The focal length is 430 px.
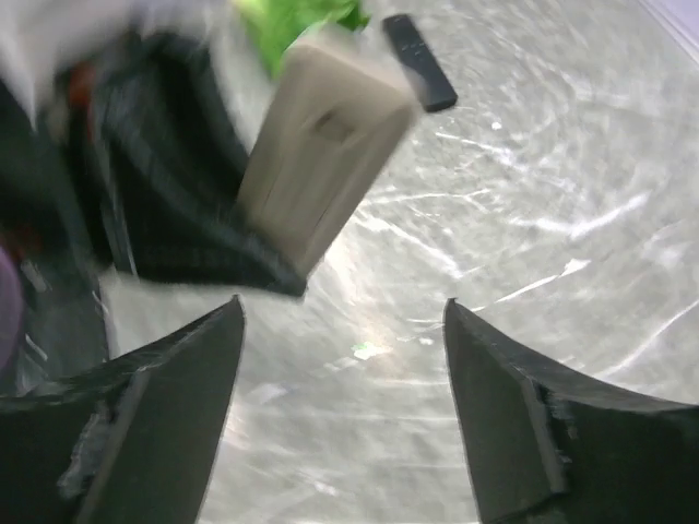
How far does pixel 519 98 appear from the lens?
0.491 m

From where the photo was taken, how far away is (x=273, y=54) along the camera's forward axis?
0.462 m

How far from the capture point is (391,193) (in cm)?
43.7

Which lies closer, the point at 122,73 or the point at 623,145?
the point at 122,73

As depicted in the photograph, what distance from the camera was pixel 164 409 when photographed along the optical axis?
91 mm

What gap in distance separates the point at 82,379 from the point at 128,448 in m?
0.017

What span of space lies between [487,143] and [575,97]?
0.425 feet

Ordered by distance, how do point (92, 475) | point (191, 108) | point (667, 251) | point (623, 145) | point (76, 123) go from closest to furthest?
point (92, 475)
point (76, 123)
point (191, 108)
point (667, 251)
point (623, 145)

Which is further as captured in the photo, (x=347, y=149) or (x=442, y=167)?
(x=442, y=167)

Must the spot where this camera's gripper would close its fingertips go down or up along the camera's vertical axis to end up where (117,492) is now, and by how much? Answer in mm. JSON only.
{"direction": "down", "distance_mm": 23}

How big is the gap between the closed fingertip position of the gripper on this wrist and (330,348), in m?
0.231

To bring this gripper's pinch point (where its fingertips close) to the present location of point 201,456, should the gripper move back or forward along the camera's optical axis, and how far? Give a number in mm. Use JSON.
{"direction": "back", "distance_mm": 38}

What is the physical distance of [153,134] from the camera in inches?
6.03

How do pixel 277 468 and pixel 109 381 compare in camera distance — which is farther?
pixel 277 468

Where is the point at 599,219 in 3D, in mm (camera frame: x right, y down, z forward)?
(241, -40, 425)

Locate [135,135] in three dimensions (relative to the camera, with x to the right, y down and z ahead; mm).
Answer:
(-76, -42, 146)

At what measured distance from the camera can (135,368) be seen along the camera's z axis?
8.8 centimetres

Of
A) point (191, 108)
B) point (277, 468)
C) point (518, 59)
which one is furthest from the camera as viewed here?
point (518, 59)

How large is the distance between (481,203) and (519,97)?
0.510 ft

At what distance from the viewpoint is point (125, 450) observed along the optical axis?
3.01 inches

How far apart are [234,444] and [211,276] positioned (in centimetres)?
19.4

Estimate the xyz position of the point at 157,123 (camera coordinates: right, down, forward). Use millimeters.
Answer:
(-73, -49, 155)

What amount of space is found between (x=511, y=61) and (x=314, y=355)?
1.372 ft

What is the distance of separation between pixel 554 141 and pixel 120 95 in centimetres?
44.4

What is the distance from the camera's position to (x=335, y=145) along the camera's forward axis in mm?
153

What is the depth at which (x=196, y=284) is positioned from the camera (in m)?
0.212

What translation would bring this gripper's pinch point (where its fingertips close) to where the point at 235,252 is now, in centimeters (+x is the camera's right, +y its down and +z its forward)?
(-5.0, -2.2, 4.5)
